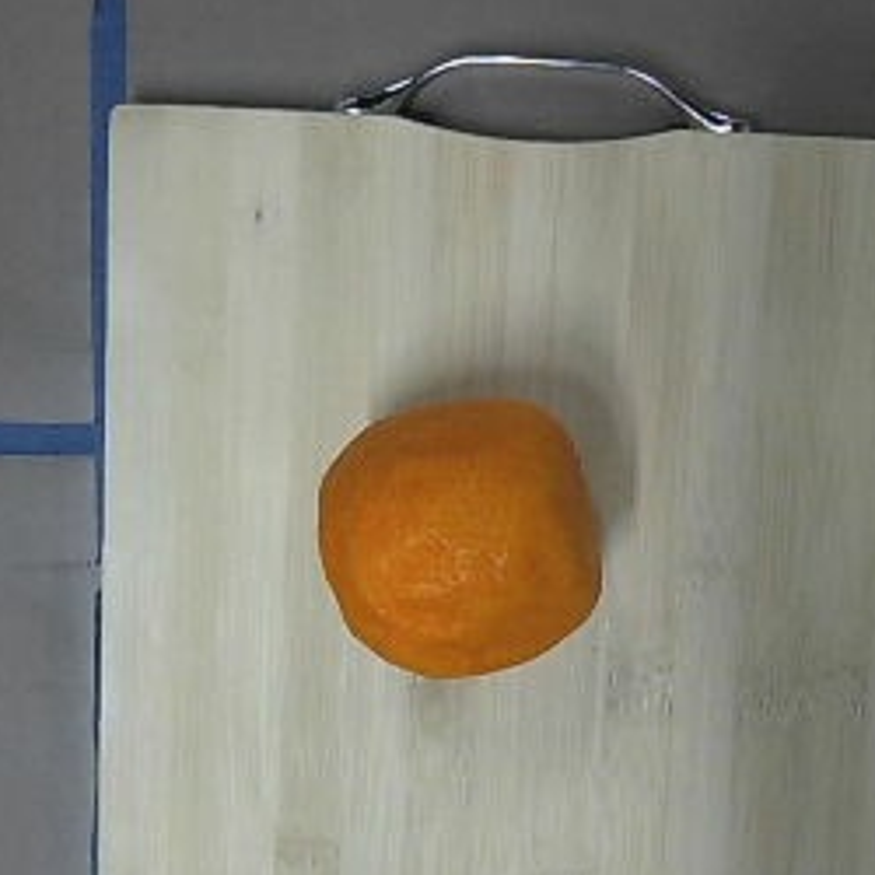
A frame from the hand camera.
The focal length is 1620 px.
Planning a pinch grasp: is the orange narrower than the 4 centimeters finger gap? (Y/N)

N

